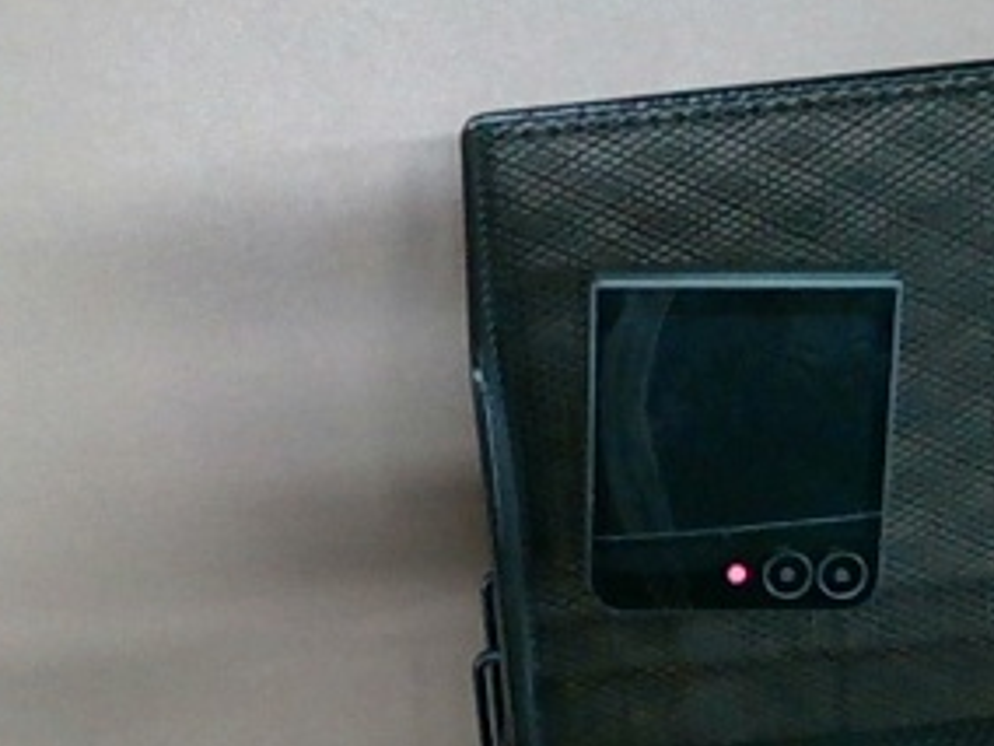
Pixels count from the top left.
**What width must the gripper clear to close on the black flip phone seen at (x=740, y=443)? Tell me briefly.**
About 0.070 metres.

